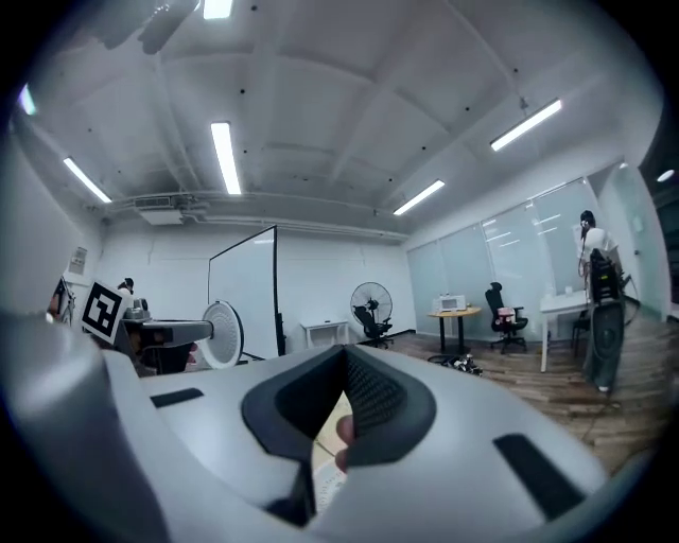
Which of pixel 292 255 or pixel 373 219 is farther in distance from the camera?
pixel 373 219

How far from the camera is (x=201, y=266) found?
8.457 feet

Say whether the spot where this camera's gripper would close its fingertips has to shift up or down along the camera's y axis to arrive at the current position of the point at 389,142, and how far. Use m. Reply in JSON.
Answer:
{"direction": "up", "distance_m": 2.323}

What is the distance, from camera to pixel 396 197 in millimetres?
3855

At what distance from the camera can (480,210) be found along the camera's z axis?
2597mm

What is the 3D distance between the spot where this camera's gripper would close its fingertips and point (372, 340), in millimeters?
4091

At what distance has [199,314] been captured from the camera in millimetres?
2377

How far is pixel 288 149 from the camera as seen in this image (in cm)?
234.2

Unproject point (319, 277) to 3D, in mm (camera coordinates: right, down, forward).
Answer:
(-576, 211, 3602)

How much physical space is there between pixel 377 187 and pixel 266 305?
3.74 meters

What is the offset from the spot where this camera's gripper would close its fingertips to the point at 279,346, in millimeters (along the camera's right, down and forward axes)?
(-383, 412, 750)

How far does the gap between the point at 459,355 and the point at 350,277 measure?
279.6 centimetres

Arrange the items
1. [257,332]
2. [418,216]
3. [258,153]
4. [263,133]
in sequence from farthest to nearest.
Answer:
1. [418,216]
2. [258,153]
3. [263,133]
4. [257,332]

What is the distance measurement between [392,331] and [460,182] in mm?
4022

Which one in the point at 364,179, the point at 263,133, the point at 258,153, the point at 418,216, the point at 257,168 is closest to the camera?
the point at 263,133

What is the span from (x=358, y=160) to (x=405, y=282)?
3.39m

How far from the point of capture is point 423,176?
121.85 inches

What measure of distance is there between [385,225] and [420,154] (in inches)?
87.20

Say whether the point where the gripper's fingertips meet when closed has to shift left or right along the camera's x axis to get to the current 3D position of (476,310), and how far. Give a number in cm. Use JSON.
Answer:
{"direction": "right", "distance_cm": 217.2}

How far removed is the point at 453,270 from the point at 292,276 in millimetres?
3590

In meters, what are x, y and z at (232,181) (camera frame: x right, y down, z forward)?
(-1.534, -1.179, 1.765)

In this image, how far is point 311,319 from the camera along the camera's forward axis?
3296 mm

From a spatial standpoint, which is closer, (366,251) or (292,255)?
(292,255)

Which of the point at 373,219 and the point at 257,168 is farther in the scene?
the point at 373,219

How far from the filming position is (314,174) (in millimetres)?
3078

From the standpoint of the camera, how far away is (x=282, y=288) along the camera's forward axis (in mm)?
3206

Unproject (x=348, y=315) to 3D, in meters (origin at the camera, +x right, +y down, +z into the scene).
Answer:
(0.078, 1.112, 3.651)
